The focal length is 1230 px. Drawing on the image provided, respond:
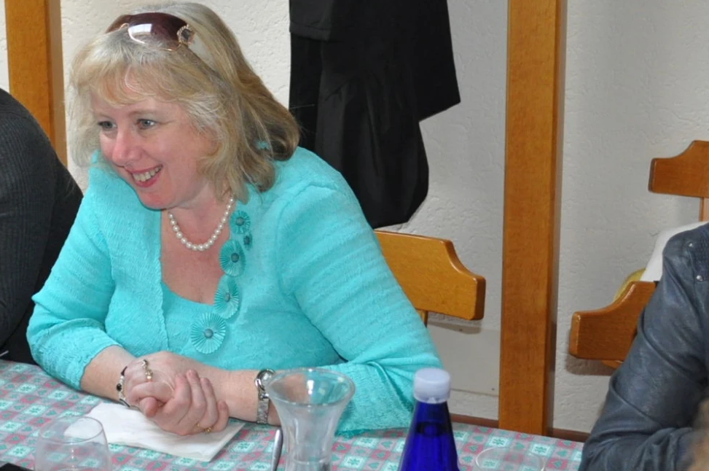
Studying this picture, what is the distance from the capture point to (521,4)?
8.88ft

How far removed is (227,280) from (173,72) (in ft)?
1.16

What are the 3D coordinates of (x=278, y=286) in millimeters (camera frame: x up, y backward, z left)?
(-82, -2022, 125)

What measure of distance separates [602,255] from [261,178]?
170cm

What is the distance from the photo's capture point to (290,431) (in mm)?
1330

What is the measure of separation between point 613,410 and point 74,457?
0.70 m

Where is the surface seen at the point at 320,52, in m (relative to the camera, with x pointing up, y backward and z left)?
(0.43, -2.85, 0.08)

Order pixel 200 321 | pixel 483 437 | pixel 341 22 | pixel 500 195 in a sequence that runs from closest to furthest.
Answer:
pixel 483 437 → pixel 200 321 → pixel 341 22 → pixel 500 195

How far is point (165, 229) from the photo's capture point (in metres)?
2.11

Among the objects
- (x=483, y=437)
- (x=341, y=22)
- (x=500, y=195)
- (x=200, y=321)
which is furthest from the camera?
(x=500, y=195)

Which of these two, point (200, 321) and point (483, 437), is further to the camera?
point (200, 321)

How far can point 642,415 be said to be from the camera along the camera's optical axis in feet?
5.49

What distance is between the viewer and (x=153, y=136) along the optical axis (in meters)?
1.99

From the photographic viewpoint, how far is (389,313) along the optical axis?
1.95 meters

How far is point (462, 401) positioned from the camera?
12.2 ft

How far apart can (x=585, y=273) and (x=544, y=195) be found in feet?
2.54

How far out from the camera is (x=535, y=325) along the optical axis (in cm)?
291

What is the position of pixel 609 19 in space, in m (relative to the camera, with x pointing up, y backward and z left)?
(0.58, -3.31, -0.68)

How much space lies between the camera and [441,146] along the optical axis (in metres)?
3.52

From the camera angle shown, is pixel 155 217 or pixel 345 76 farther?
pixel 345 76

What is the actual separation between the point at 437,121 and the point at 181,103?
158 centimetres

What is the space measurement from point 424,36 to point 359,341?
1.21 m

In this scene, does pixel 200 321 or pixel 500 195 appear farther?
pixel 500 195
